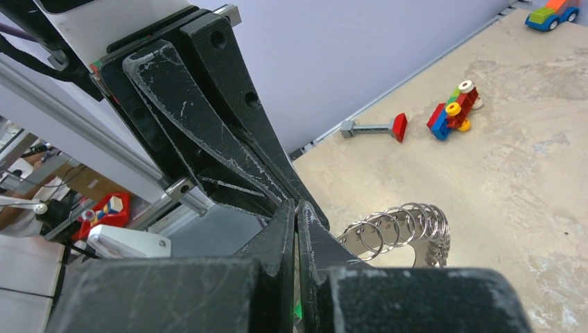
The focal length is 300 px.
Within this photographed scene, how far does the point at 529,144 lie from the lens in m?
0.56

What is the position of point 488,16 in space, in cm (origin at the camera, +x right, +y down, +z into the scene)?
(51.5, -42.1, 81.1)

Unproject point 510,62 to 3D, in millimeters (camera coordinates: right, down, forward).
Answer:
(478, -244, 674)

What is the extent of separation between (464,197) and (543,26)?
0.45 meters

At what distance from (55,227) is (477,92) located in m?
1.70

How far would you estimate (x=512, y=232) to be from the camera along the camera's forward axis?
0.49 m

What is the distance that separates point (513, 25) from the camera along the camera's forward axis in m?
0.73

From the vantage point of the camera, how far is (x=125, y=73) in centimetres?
12.7

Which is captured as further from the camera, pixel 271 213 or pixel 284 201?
pixel 271 213

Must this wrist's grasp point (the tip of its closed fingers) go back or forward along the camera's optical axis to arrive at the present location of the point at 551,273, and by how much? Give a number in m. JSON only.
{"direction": "forward", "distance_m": 0.290}

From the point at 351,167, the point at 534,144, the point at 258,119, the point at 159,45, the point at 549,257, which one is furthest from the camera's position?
the point at 351,167

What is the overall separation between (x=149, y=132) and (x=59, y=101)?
59.6cm

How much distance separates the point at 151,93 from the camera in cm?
12.7

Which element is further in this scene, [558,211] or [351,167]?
[351,167]

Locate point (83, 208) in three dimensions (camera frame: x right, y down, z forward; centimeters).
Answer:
(-91.8, 16.0, 126.6)

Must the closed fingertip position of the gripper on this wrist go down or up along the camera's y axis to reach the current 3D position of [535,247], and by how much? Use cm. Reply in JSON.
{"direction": "down", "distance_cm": 9.3}

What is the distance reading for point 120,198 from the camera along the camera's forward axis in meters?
1.14

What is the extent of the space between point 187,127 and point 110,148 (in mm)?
651

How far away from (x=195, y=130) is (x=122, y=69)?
0.127ft

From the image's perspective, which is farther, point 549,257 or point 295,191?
point 549,257

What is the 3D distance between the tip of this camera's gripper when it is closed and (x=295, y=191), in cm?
1.8

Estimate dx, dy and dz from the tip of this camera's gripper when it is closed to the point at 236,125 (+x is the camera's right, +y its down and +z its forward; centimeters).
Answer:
(-3.0, -4.9, 0.6)

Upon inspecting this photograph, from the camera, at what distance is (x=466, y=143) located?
617 millimetres

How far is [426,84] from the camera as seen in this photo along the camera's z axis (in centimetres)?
75.7

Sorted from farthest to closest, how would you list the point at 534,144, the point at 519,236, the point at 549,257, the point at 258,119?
the point at 534,144 → the point at 519,236 → the point at 549,257 → the point at 258,119

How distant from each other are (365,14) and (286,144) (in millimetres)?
389

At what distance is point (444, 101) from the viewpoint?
70.3 centimetres
